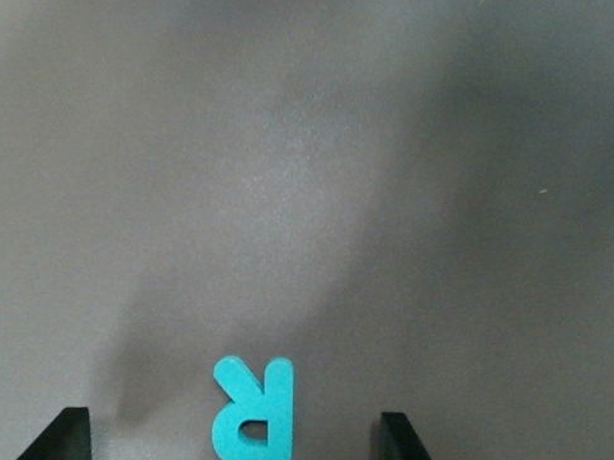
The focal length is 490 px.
The side offset from the fingertips to the teal letter works out to 1 centimetre right.
